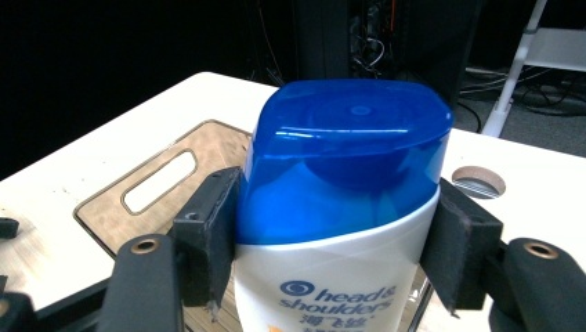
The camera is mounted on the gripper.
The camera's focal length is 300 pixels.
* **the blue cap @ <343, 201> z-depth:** 6.9 cm
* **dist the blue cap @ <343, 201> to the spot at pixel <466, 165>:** 31.8 cm
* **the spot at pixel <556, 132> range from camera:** 134.2 cm
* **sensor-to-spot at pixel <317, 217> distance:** 7.1 cm
